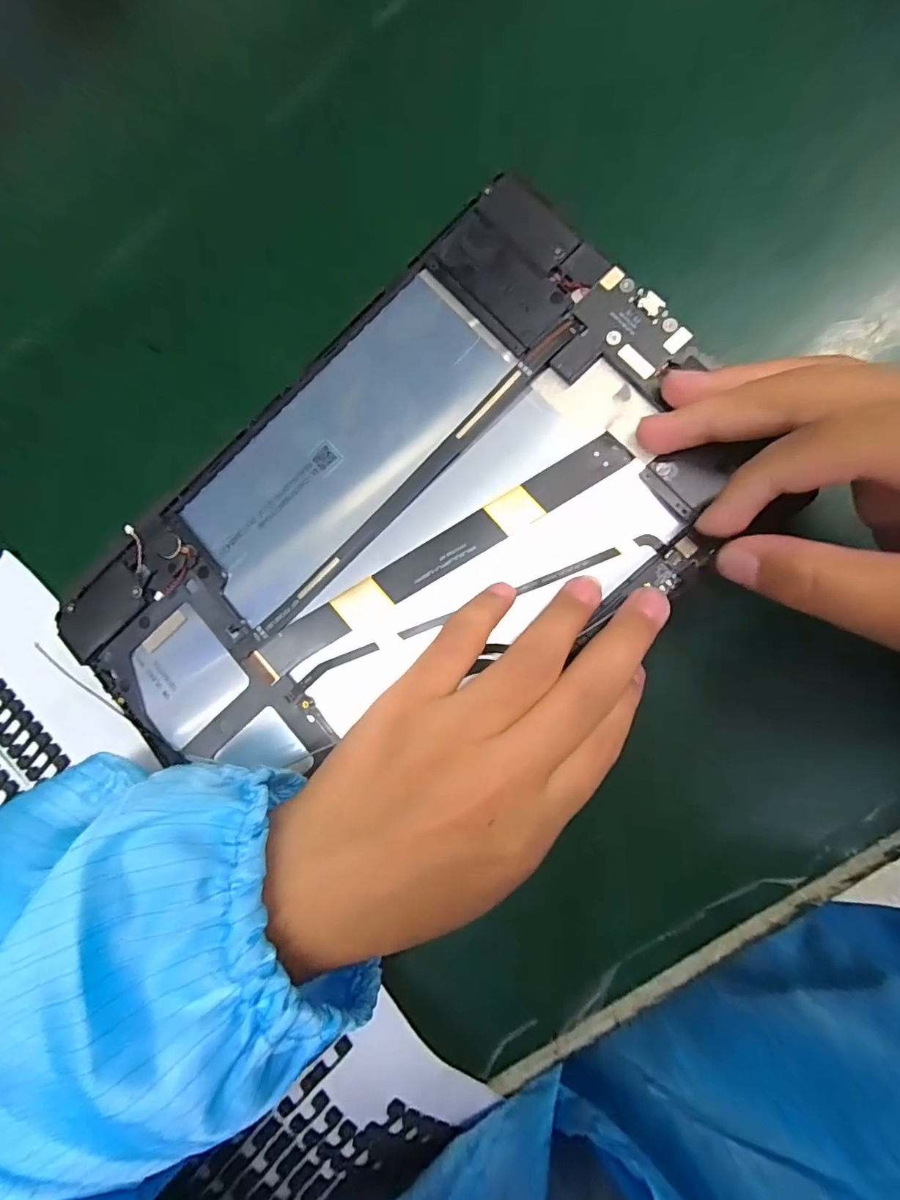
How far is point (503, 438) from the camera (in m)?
0.17
